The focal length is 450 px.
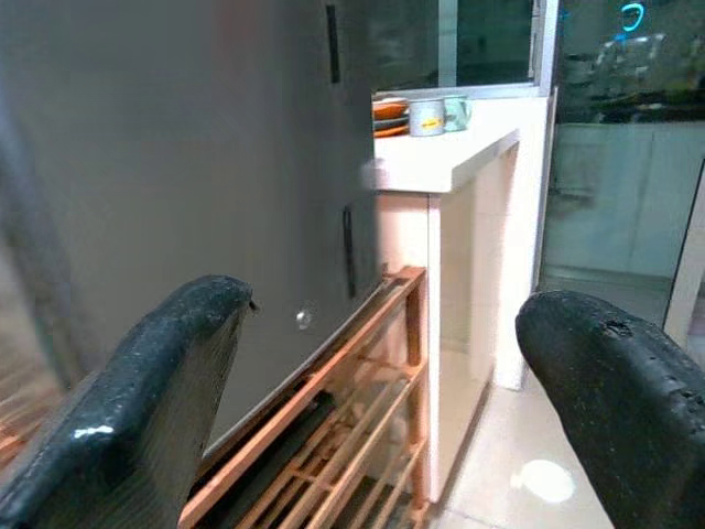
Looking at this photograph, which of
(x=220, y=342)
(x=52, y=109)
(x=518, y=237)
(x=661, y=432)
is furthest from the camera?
(x=518, y=237)

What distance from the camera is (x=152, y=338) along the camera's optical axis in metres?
0.067

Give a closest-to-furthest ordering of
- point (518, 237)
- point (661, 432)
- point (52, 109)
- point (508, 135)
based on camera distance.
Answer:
point (661, 432) → point (52, 109) → point (508, 135) → point (518, 237)

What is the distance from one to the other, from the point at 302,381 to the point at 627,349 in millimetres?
441

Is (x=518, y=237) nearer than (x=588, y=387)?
No

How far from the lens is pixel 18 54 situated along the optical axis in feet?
0.704

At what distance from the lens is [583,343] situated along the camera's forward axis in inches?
3.04

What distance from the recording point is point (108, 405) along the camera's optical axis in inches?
2.26

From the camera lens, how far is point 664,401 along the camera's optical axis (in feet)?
0.199

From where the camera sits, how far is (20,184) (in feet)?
0.743

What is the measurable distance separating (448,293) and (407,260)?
10.3cm

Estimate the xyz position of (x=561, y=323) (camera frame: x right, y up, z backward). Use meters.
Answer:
(0.040, -0.012, -0.085)

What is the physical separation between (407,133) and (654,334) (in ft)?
3.278

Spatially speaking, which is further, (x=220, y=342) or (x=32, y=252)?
(x=32, y=252)

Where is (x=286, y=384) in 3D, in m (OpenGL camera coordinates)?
(-0.066, -0.125, -0.453)

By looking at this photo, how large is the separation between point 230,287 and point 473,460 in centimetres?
112.5

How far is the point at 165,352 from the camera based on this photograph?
2.61 inches

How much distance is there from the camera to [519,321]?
0.104 m

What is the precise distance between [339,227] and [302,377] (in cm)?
17.1

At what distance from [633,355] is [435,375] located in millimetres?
748

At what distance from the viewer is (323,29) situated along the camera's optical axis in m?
0.429

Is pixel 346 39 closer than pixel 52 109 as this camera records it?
No

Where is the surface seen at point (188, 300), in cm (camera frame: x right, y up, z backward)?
(-2.9, -0.7, -8.0)
